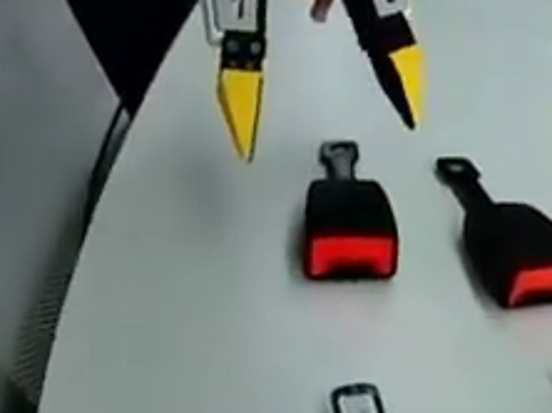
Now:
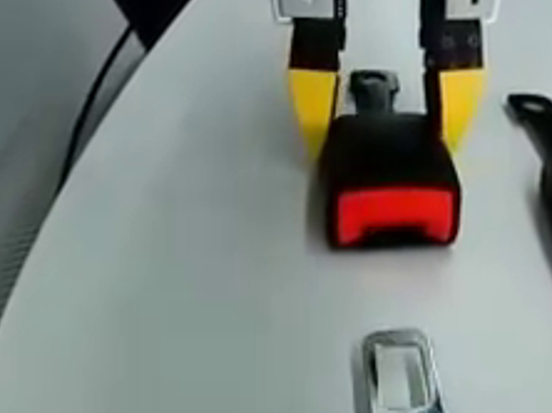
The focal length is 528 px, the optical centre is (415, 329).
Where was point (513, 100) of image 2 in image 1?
[441, 163]
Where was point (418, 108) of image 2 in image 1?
[370, 175]
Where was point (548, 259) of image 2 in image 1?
[469, 281]
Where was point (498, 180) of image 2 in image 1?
[430, 226]
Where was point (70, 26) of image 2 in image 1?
[71, 93]
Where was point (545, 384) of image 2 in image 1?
[472, 368]
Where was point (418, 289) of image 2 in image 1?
[370, 312]
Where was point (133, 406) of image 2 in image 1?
[178, 397]
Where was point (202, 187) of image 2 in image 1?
[203, 237]
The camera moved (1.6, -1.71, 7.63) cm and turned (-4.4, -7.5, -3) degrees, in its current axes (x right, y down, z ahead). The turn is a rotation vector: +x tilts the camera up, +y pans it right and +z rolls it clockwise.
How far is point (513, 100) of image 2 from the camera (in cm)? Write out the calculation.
Match in image 1: (441, 163)
Lens distortion: too large to triangulate
Depth ≈ 28.6 cm
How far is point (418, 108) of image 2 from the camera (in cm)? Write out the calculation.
Match in image 1: (370, 175)
Lens distortion: too large to triangulate
Depth ≈ 28.6 cm
